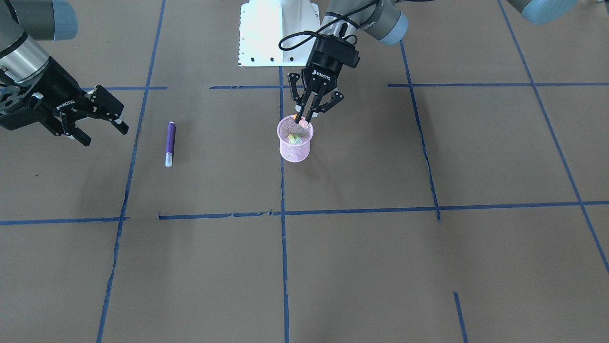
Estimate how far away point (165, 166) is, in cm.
87.2
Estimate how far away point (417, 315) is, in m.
0.75
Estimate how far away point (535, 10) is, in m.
0.74
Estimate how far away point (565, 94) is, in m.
1.03
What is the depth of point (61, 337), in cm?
70.3
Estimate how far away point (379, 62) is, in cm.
105.7
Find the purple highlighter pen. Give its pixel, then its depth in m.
(171, 132), 0.905 m
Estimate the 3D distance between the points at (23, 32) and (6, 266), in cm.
55.7
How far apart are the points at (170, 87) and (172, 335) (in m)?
0.67
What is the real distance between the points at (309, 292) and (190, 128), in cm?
54.5
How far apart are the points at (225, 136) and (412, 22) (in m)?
0.76
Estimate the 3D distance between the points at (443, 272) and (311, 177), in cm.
39.9
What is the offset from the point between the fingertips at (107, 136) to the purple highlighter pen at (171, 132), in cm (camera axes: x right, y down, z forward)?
3.5, -3.9, 23.3
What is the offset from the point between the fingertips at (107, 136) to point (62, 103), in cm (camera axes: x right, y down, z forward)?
-1.5, -4.6, -10.6
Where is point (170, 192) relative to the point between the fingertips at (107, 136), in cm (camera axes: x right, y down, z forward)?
5.8, 12.3, 17.2
